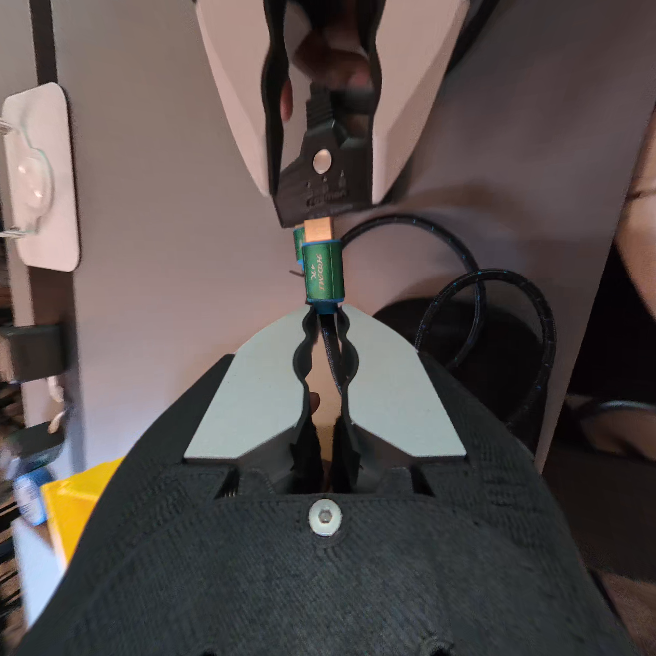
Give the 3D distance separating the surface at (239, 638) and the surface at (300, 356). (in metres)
Around 0.066 metres
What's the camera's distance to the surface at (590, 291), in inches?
Around 6.5 inches
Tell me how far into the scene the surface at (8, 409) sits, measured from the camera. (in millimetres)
Around 2095 millimetres
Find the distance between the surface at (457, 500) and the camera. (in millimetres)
Around 55 millimetres
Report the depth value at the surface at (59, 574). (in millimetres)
Around 466 millimetres
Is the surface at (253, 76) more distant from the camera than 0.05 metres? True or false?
True
